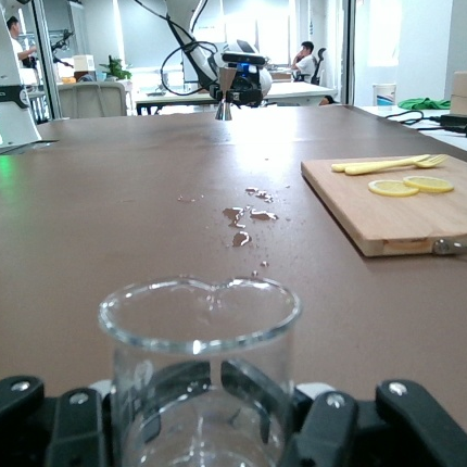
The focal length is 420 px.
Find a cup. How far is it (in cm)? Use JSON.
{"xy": [203, 388], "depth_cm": 11.0}
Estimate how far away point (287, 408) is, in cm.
11.5
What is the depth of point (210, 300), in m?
0.16
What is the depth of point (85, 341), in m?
0.27
